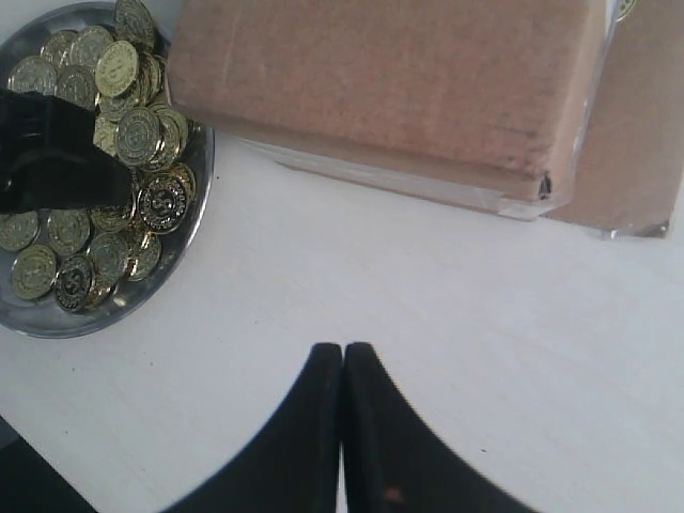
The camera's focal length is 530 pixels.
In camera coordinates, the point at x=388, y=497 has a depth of 6.3 cm.
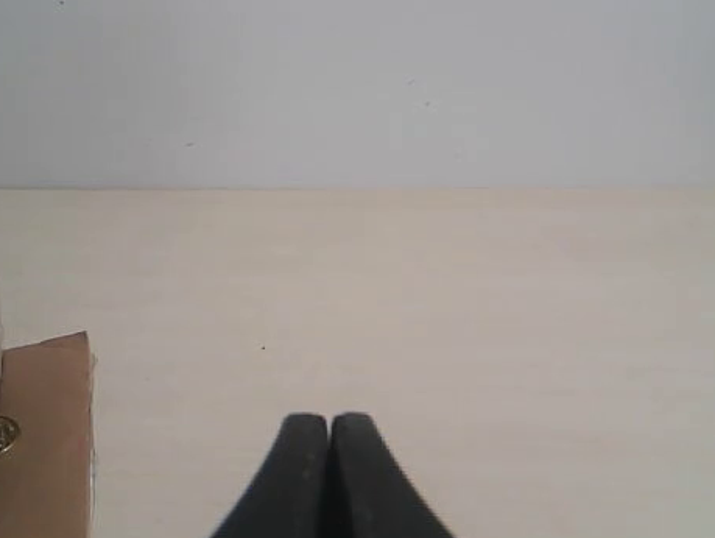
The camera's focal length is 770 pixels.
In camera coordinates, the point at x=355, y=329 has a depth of 49.3 cm.
